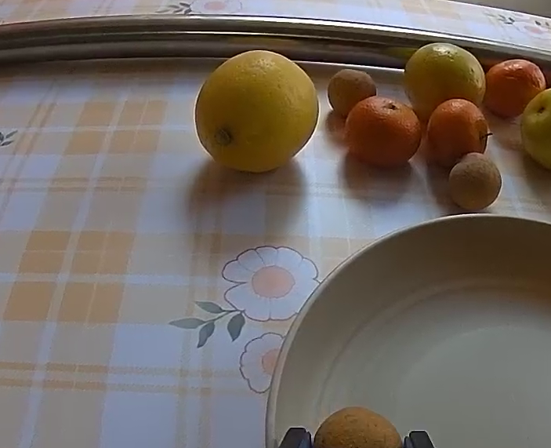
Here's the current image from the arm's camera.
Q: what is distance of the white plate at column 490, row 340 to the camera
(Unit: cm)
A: Looks like 21.5 cm.
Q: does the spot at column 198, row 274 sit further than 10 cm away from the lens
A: yes
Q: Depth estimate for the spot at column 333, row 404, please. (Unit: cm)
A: Roughly 18.9 cm from the viewpoint.
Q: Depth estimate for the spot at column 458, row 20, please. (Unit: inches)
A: The spot at column 458, row 20 sits about 17.8 in away.
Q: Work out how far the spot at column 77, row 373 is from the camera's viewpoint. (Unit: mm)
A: The depth is 200 mm.
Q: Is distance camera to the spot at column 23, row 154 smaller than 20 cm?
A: no
